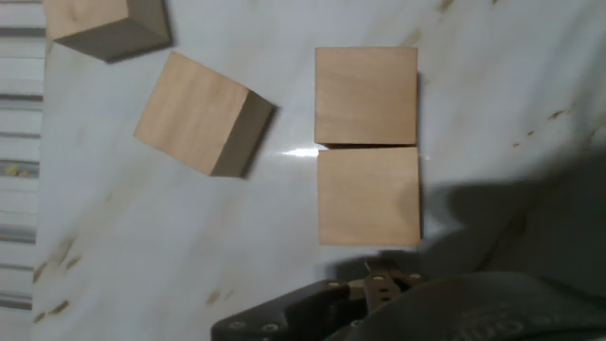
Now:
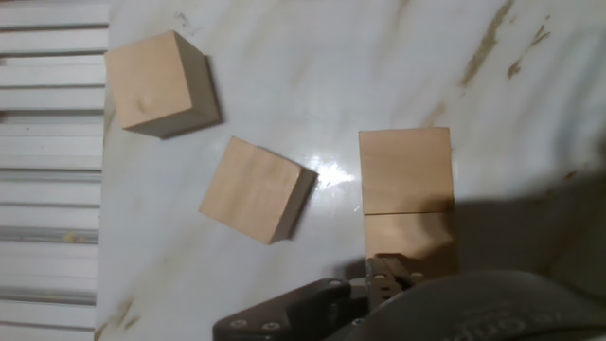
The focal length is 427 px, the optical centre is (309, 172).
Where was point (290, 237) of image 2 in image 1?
[243, 175]
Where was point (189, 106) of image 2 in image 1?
[126, 15]
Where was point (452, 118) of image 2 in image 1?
[427, 45]
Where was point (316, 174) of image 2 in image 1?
[275, 107]
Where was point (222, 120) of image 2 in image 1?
[173, 43]
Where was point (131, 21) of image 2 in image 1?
out of view
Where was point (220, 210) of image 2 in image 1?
[157, 136]
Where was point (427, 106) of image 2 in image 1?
[401, 33]
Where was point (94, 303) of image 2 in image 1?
[33, 242]
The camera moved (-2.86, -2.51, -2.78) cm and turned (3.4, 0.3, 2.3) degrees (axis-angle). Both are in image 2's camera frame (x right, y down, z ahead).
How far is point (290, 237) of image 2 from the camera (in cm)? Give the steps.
In image 1: (243, 175)
Lens distortion: small
Without the rotation = (243, 175) rotated by (-3.4, -0.3, -2.3) degrees = (241, 203)
Disparity in x = 241 - 290 = -49 px
Pixels from centre = 241 - 309 = -68 px
Depth = (focal length × move right - pixels from centre × move ahead) / disparity = (427 × (-2.86) - (-68) × (-2.78)) / (-49) = (-1221.22 - 189.04) / (-49) = -1410.26 / (-49) = 28.8 cm
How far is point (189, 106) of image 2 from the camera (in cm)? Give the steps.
In image 1: (126, 15)
Lens distortion: small
Without the rotation = (126, 15) rotated by (-3.4, -0.3, -2.3) degrees = (121, 50)
Disparity in x = 121 - 189 = -68 px
Pixels from centre = 121 - 309 = -188 px
Depth = (focal length × move right - pixels from centre × move ahead) / disparity = (427 × (-2.86) - (-188) × (-2.78)) / (-68) = (-1221.22 - 522.64) / (-68) = -1743.86 / (-68) = 25.6 cm
